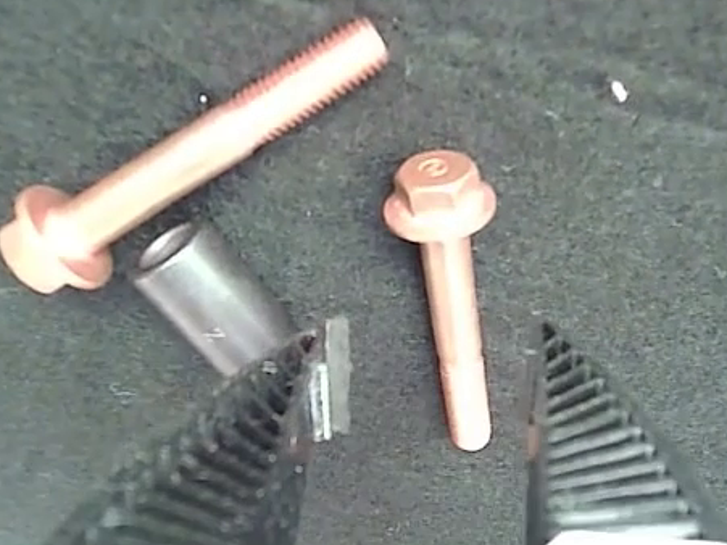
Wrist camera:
The point at (x=42, y=62) or the point at (x=407, y=312): which one is nearer the camera?
point at (x=42, y=62)
The point at (x=258, y=249) or the point at (x=252, y=5): which one is nearer the camera?
point at (x=252, y=5)
What is the distance between the point at (x=252, y=5) and the point at (x=237, y=171), measured point to point? I need it in millimetres.
30
Please tell me the depth of the point at (x=237, y=171) as seen from the camera. I need it in millimetres.
136
